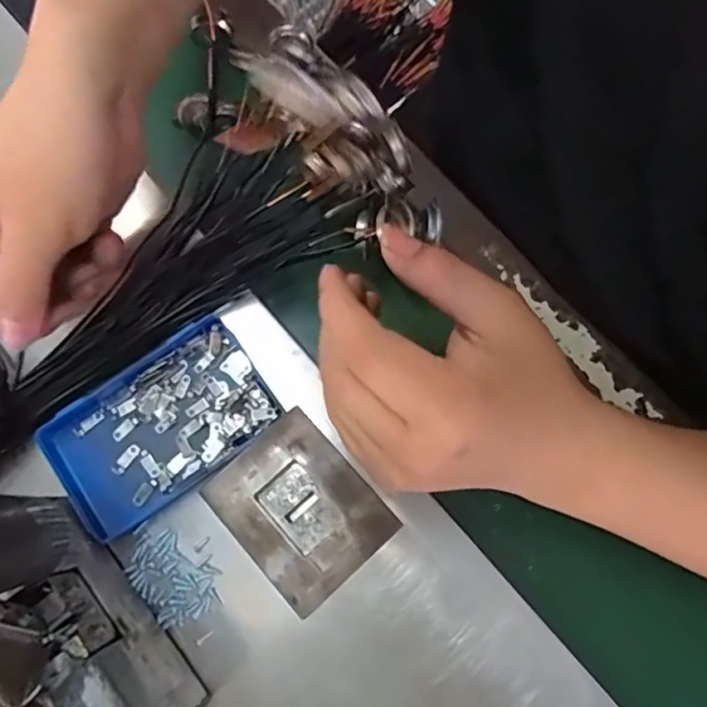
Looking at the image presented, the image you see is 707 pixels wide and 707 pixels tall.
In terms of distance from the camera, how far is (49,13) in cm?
25.7

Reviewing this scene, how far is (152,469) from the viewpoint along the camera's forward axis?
0.320m

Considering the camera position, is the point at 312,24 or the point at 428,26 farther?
the point at 312,24

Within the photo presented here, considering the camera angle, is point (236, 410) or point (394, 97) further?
point (394, 97)

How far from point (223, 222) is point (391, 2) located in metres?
0.813

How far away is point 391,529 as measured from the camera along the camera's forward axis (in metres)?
0.290

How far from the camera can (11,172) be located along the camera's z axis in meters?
0.242

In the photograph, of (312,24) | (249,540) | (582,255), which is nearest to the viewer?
(249,540)

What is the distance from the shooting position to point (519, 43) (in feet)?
1.075

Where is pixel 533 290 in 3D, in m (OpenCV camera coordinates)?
(0.107, -0.038, 0.361)

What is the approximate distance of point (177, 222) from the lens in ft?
1.123

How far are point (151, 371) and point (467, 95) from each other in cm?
23.7

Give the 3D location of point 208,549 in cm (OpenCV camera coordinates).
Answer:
(-7.5, 10.1, 31.3)

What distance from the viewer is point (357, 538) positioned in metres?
0.287

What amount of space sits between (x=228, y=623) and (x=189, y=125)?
297mm

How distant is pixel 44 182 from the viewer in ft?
0.797

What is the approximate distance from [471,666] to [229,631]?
4.82 inches

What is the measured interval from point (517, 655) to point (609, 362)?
6.58 inches

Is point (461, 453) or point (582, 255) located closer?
point (461, 453)

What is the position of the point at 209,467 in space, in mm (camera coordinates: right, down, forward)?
(-75, 60, 317)

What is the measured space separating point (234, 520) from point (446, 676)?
131 millimetres

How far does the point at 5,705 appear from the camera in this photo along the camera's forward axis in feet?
0.677

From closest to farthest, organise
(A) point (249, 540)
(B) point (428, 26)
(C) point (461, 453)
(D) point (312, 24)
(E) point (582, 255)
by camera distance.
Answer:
(C) point (461, 453) < (A) point (249, 540) < (E) point (582, 255) < (B) point (428, 26) < (D) point (312, 24)
